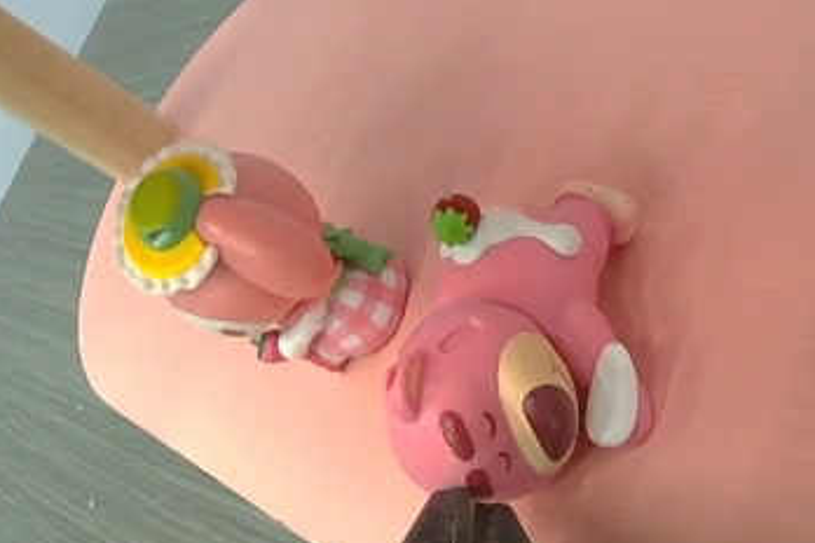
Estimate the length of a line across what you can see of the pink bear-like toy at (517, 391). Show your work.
True size ≈ 4.9 cm
Opposite edges: (503, 210), (525, 492)
Apparent size = √((525 − 503)² + (492 − 210)²) = 283 px
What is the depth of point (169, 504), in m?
0.302
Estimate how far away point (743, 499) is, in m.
0.141
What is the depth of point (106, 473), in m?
0.339
